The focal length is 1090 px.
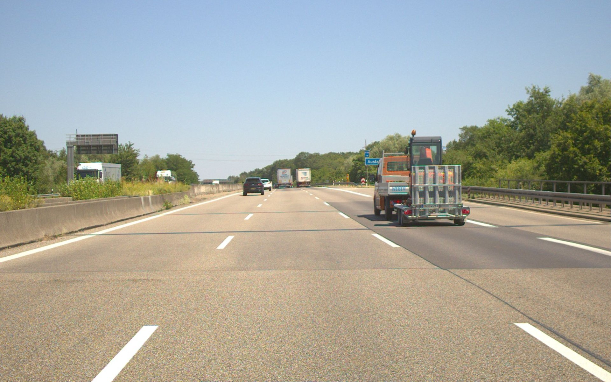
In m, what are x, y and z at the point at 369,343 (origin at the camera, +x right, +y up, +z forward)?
(0.61, -1.44, 10.06)

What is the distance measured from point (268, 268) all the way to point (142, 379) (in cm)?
983

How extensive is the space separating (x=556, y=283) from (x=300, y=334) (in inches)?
242

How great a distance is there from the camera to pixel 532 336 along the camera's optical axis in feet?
34.6

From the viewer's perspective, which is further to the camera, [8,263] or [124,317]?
[8,263]

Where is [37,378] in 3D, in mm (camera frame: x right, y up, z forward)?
(-2047, -1466, 8387)

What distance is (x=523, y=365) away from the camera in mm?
8968

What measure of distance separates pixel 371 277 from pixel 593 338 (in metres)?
6.53

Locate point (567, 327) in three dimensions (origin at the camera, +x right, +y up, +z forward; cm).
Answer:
(271, -143, 1120)

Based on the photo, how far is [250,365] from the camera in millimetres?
8976

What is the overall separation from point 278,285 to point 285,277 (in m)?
1.28

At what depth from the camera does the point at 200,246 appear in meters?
24.7

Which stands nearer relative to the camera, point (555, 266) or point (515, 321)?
point (515, 321)

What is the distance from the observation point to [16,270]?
60.4 feet

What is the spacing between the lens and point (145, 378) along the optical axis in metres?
8.29

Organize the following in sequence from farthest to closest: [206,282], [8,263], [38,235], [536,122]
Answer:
[536,122]
[38,235]
[8,263]
[206,282]

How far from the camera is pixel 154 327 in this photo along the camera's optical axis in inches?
439

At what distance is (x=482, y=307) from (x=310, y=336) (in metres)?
3.01

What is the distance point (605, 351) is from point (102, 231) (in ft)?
78.4

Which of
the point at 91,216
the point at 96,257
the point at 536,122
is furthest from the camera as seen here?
the point at 536,122

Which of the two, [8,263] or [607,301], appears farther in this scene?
[8,263]

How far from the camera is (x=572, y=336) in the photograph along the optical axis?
10.5 metres

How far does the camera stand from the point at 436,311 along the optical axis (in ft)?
40.8
